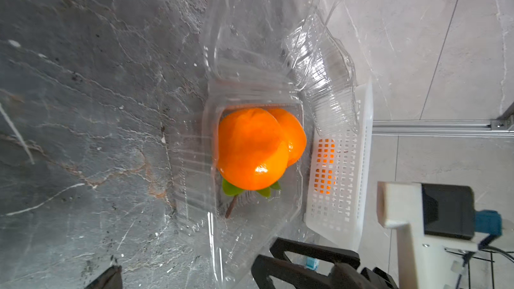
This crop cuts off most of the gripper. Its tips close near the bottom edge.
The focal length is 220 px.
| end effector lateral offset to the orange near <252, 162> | right by 2 centimeters |
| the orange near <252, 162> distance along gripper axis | 8 centimeters |
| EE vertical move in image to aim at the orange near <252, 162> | up |
